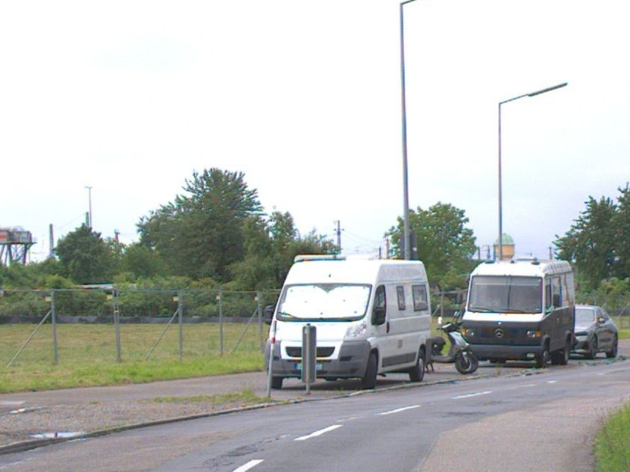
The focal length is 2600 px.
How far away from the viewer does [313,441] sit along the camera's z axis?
2774cm

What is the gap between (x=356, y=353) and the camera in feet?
157

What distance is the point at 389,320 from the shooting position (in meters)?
48.5

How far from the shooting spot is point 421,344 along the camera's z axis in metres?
50.5

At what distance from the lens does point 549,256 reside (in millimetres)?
67723
